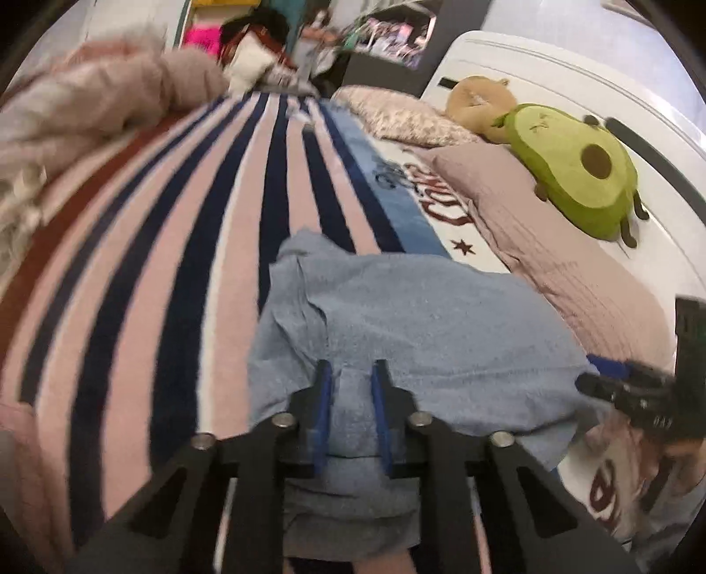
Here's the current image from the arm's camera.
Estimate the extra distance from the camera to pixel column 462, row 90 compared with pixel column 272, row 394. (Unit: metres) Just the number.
0.596
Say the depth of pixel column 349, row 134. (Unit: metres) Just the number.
0.589
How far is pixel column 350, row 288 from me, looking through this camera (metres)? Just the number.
0.180
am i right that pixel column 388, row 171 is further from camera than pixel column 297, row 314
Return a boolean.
True
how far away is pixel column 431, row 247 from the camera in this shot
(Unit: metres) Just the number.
0.328
